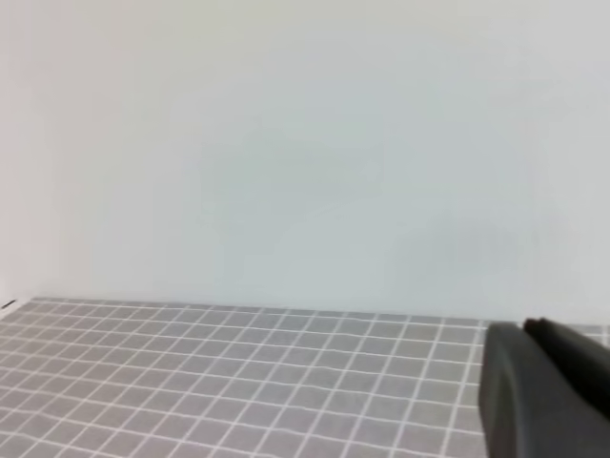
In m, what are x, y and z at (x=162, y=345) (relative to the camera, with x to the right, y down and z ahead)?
(-0.178, 0.134, 0.781)

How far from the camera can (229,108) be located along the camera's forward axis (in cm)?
69.0

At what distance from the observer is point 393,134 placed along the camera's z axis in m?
0.63

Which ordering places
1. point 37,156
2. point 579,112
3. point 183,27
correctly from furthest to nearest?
point 37,156 > point 183,27 > point 579,112

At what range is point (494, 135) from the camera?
592 mm

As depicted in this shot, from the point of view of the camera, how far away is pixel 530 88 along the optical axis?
1.838 ft

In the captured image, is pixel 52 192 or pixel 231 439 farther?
pixel 52 192

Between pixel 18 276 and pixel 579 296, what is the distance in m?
0.82

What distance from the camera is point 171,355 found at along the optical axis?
0.76 metres

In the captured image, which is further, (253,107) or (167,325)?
(167,325)

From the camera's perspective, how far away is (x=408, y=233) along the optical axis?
0.67m

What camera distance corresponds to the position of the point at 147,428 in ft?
2.05

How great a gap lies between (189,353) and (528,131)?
477 mm

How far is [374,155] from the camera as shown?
64.8 centimetres

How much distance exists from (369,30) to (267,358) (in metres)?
0.39

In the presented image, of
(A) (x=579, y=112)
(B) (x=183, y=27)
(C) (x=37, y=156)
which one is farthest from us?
(C) (x=37, y=156)

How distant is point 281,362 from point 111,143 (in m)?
0.37

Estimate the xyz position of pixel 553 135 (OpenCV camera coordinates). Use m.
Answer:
(0.252, -0.107, 0.571)

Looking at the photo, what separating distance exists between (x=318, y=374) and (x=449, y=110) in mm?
318

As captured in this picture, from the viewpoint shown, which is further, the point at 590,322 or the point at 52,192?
the point at 52,192

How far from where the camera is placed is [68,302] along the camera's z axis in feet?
3.17

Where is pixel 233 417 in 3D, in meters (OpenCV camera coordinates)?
(-0.065, 0.181, 0.615)

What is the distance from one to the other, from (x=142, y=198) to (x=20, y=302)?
365 millimetres
